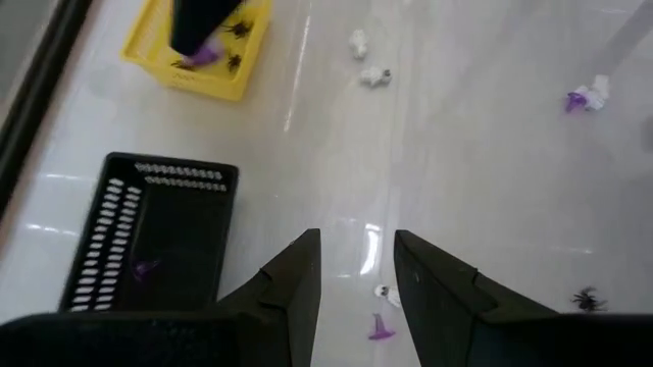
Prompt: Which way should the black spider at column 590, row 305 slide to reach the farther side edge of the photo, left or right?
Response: left

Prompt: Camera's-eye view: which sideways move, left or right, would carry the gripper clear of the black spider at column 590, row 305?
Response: left

